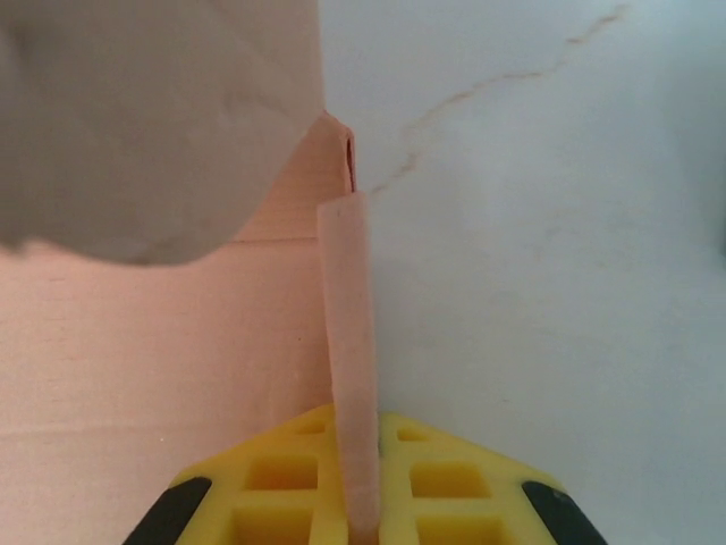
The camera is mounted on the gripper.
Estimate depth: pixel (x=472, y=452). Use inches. 2.8 inches
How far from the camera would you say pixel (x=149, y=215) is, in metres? 0.087 metres
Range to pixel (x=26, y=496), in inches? 3.6 inches
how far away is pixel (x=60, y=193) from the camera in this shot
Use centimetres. 8.2 centimetres
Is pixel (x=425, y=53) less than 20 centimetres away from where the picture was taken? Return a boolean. true
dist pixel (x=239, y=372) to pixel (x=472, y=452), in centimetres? 4.9 centimetres
